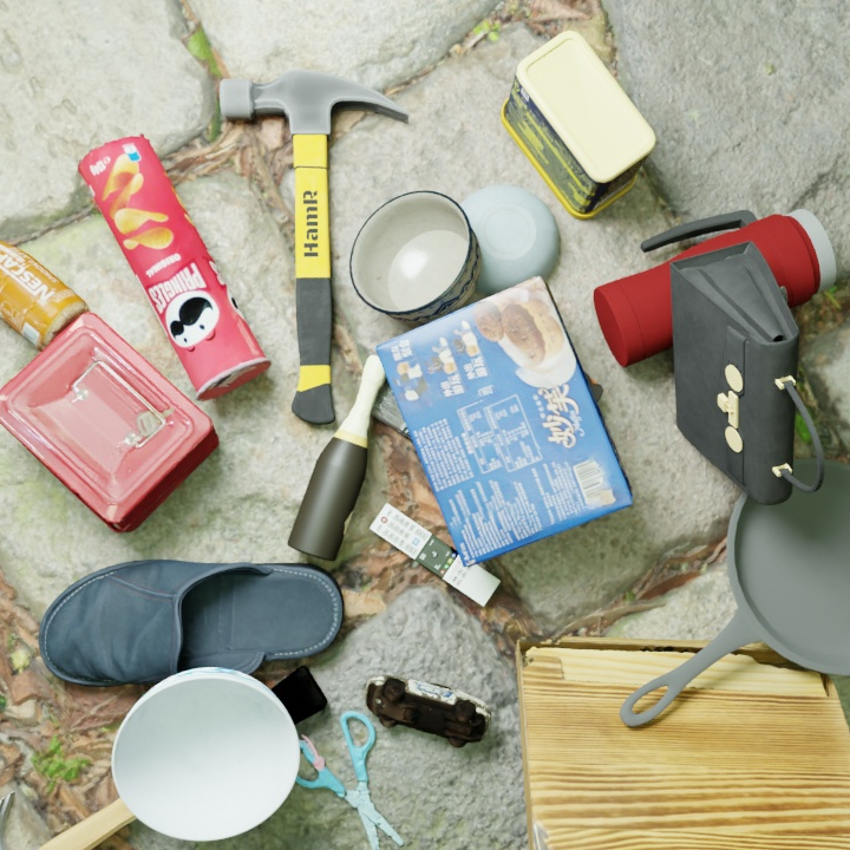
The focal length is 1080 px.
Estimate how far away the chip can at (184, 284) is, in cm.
95.6
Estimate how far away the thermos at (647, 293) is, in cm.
97.1
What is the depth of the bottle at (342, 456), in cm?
95.8
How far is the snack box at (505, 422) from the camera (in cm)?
92.6
